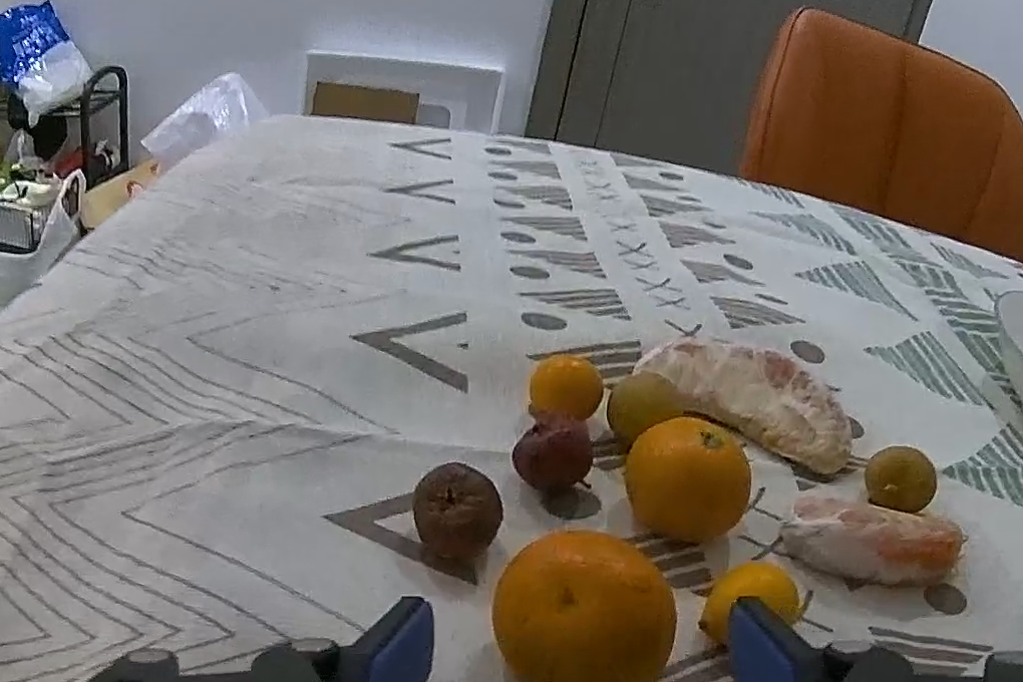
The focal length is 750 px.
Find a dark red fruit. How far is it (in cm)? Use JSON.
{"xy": [553, 451], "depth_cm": 22.6}
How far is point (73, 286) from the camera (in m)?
0.26
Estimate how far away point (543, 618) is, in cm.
16.3
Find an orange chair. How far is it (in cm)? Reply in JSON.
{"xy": [895, 135], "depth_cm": 81.0}
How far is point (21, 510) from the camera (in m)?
0.17
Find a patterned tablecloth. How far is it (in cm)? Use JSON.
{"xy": [212, 406], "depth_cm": 22.6}
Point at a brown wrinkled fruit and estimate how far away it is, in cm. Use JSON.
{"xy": [458, 508], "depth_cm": 19.7}
